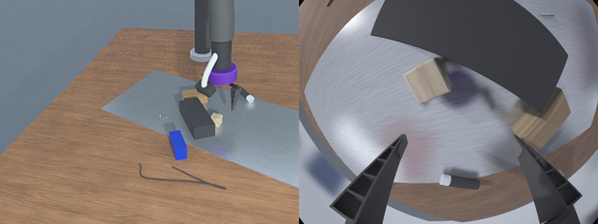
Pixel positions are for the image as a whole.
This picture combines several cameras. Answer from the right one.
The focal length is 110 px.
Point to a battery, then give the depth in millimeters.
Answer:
(459,182), 152 millimeters

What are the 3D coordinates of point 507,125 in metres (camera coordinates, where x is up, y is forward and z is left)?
(-0.016, 0.118, -0.068)

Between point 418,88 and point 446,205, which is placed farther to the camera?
point 446,205

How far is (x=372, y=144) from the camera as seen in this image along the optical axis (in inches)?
5.69

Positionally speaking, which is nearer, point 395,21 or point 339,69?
point 395,21

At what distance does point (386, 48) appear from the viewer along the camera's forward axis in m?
0.086

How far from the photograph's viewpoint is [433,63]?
0.069 meters

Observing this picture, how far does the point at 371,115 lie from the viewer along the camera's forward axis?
0.394 ft

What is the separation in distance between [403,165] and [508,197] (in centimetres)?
30.2

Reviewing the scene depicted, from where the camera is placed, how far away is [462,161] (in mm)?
147

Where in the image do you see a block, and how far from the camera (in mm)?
(428,80), 75 mm

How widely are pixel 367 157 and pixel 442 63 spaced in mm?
206

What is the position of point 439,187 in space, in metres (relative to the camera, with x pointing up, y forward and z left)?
(-0.151, 0.192, 0.018)

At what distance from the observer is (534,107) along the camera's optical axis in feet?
0.217

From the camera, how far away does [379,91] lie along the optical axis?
0.347ft

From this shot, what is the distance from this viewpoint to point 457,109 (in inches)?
4.42

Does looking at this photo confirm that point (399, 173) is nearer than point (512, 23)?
No

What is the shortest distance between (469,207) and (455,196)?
12.7cm

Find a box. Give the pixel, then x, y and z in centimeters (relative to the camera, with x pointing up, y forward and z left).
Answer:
(481, 41), at (3.8, 5.1, -1.8)

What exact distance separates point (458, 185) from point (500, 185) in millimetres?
112
